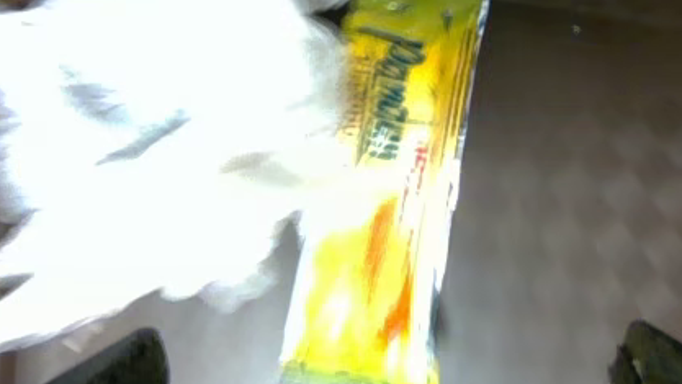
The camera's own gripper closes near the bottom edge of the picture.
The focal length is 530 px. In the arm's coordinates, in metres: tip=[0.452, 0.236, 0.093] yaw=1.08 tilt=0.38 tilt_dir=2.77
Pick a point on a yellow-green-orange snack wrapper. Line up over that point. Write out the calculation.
Yellow-green-orange snack wrapper: pixel (375, 229)
Going straight down, the gripper lands at: (395, 275)
Offset right in the picture ≈ -0.006 m
Offset up in the picture ≈ 0.015 m
Picture right, in the arm's axes = (cos(yaw), sin(yaw)) = (cos(1.08), sin(1.08)) = (0.471, 0.882)
Picture up, in the arm's axes = (-sin(yaw), cos(yaw)) = (-0.882, 0.471)
Move = offset right * picture right + offset up * picture up = -0.006 * (0.471, 0.882) + 0.015 * (-0.882, 0.471) = (-0.016, 0.002) m
Target = tip + move = (0.452, 0.236) + (-0.016, 0.002) = (0.436, 0.238) m
Length of the move = sqrt((-0.016)^2 + 0.002^2) = 0.016 m
Lined up before moving (within 0.02 m)? 0.016 < 0.02, so yes
